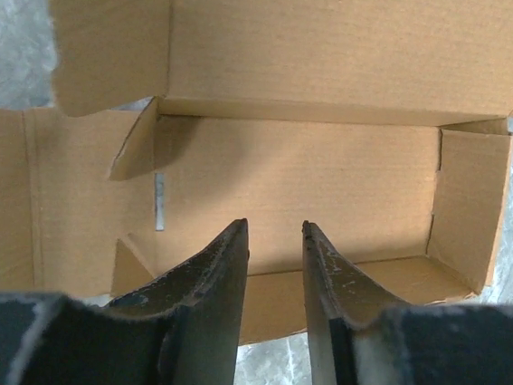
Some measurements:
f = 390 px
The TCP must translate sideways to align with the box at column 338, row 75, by 2.5 centimetres right.
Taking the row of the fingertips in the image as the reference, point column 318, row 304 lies below it.
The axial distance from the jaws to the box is 5.3 centimetres.
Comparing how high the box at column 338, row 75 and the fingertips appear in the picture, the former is higher.
